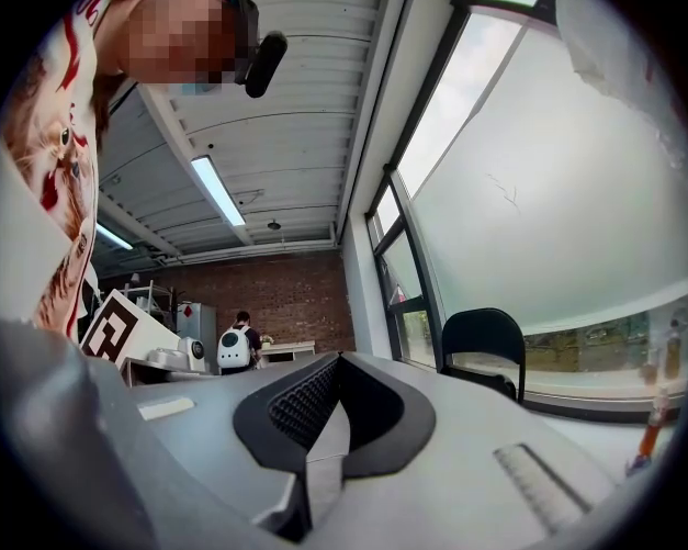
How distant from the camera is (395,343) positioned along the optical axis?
76.82 inches

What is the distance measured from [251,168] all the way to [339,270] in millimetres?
2275

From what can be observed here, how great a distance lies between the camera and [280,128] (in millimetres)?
1233

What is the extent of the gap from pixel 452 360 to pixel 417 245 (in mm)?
956

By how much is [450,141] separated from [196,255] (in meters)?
3.942

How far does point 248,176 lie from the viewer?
5.525 feet

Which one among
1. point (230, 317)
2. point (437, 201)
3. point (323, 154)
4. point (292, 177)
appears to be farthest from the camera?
point (230, 317)

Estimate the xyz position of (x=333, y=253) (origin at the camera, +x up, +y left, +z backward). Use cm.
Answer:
(45.1, 22.6, -337.2)

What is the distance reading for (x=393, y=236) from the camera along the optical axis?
69.17 inches

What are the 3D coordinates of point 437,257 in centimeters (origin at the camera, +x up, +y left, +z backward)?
(13.7, -72.9, -120.0)

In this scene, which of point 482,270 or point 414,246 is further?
point 414,246

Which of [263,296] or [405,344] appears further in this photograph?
[263,296]

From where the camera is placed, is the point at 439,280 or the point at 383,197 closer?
the point at 439,280

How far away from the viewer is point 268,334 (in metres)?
2.770

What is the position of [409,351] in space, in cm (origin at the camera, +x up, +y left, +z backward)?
(-96.1, -82.4, -189.7)

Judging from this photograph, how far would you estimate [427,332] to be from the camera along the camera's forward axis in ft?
5.041

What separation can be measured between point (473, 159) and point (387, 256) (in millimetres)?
1512

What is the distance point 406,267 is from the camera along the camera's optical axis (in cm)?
176.1

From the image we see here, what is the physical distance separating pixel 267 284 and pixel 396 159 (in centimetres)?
288.9

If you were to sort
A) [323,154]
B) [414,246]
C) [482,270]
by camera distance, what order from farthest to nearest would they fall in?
[323,154] → [414,246] → [482,270]

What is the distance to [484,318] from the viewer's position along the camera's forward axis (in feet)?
1.654

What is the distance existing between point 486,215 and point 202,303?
166.87 inches

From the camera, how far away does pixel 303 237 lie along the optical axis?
3.376m
